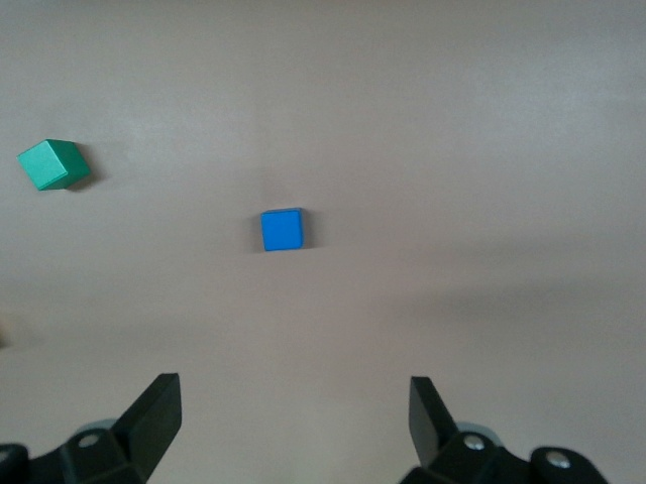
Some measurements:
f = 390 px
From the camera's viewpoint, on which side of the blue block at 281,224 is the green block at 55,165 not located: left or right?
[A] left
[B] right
[B]

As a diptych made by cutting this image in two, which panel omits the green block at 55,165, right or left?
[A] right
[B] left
[A]

